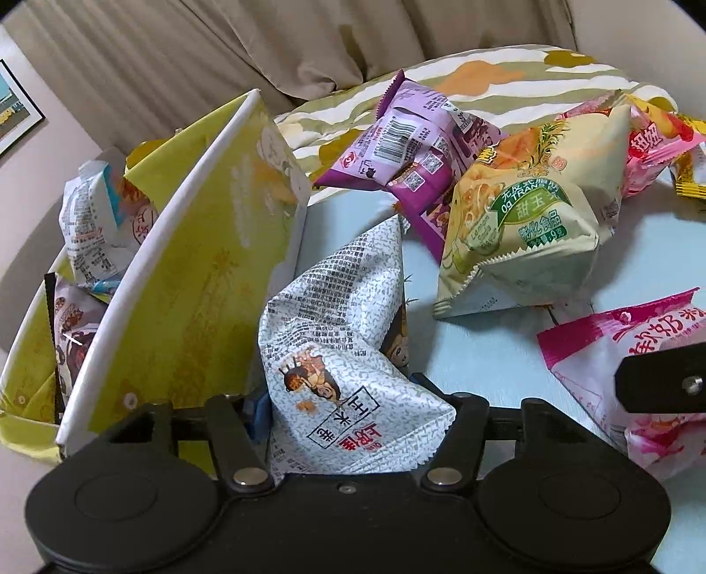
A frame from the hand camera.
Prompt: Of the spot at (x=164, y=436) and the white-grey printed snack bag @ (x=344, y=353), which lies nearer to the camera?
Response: the spot at (x=164, y=436)

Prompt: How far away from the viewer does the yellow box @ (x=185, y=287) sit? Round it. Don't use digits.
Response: thirteen centimetres

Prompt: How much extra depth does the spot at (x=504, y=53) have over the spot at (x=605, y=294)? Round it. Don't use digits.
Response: fifty-seven centimetres

